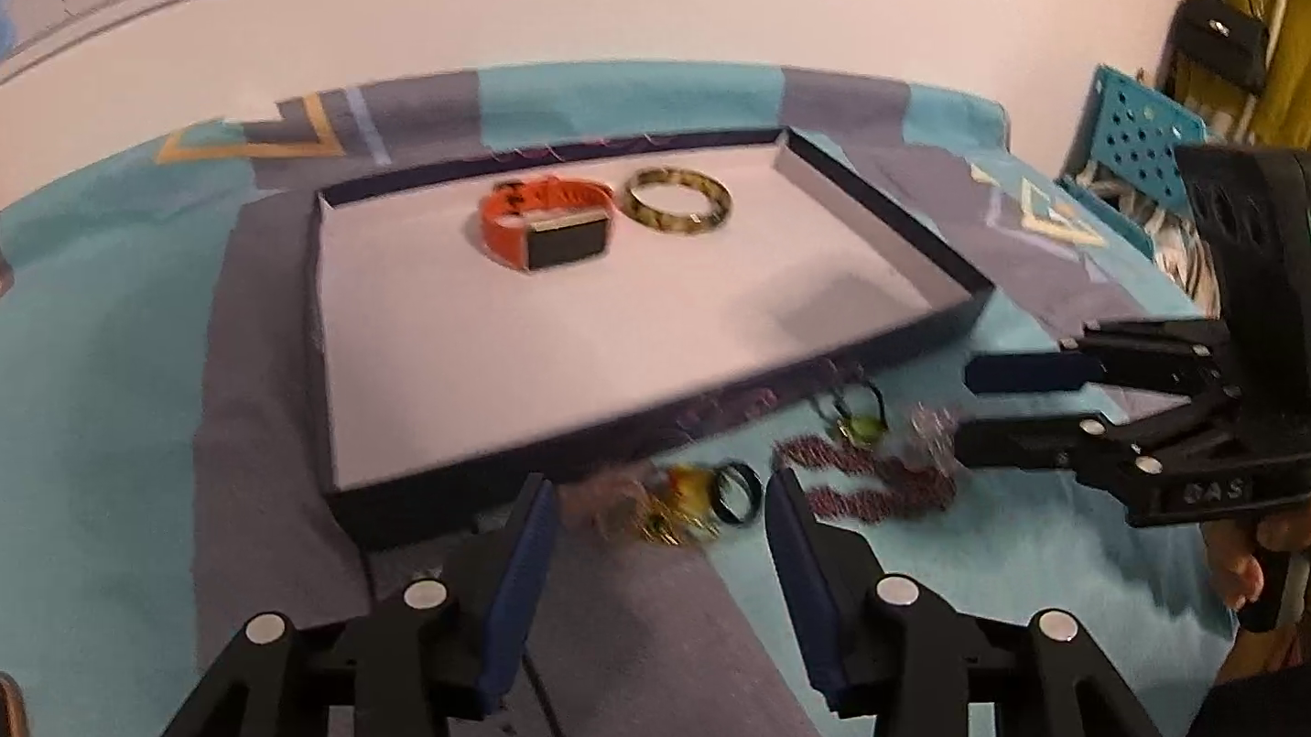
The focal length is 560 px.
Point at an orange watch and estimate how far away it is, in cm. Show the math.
Position in the image: (549, 221)
Opposite edges: (483, 231), (612, 215)
Size in pixels = sqrt((612 - 483)^2 + (231 - 215)^2) = 130 px
Physical size ≈ 6.0 cm
Distance from the camera = focal length * physical size / size in pixels = 560 * 6.0 / 130 = 25.8 cm
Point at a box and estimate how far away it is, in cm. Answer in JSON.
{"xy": [468, 373], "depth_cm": 20.5}
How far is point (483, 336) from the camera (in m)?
0.22
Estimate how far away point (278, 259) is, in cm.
23.8
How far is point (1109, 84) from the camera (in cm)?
62.9
